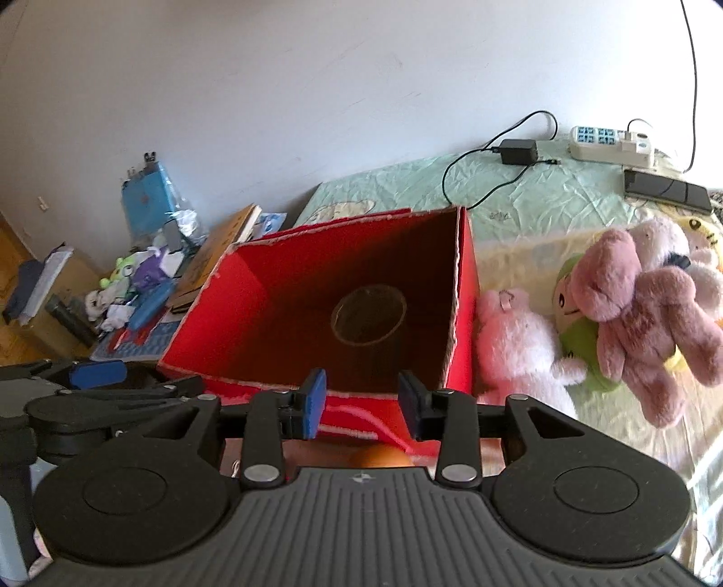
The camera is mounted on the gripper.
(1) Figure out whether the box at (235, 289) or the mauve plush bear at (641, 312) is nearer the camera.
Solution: Of the mauve plush bear at (641, 312) and the box at (235, 289), the lower depth value goes to the mauve plush bear.
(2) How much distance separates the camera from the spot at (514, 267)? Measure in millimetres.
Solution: The camera is separated from the spot at (514, 267) by 378 millimetres.
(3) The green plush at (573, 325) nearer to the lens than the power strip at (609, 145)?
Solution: yes
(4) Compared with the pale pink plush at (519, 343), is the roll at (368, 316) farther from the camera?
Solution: yes
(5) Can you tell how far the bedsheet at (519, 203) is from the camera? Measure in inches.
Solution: Relative to the camera, the bedsheet at (519, 203) sits at a depth of 17.8 inches.
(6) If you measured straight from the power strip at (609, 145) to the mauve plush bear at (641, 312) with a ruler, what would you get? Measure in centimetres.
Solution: From the power strip at (609, 145) to the mauve plush bear at (641, 312) it is 42.8 centimetres.
